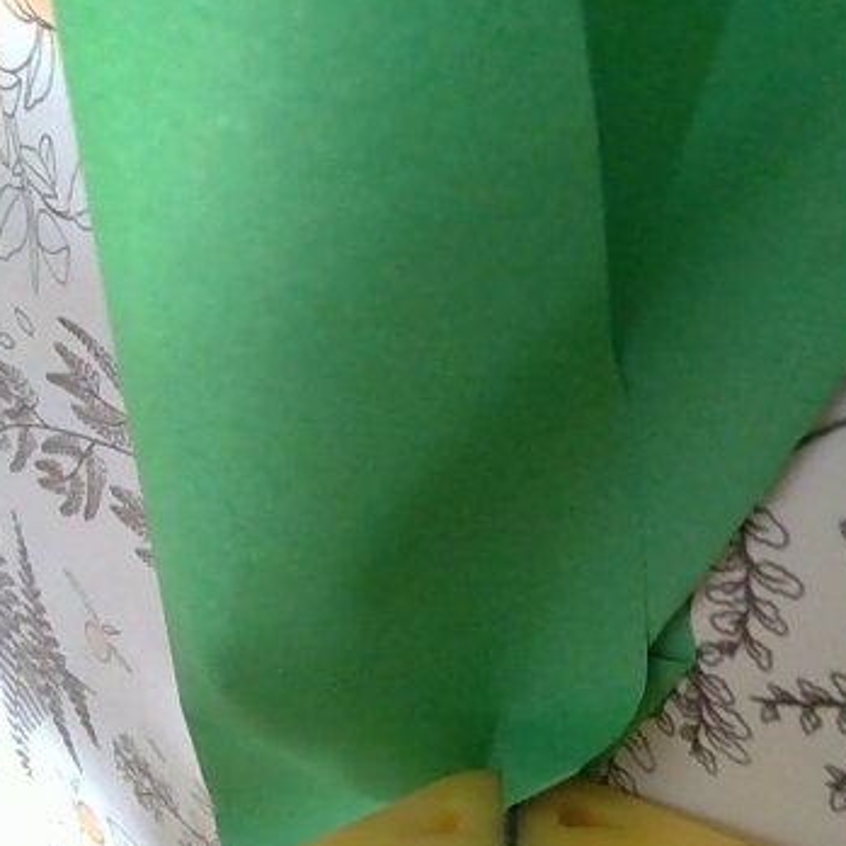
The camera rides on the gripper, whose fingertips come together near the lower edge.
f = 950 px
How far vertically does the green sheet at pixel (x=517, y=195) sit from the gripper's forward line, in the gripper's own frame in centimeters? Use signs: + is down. -6
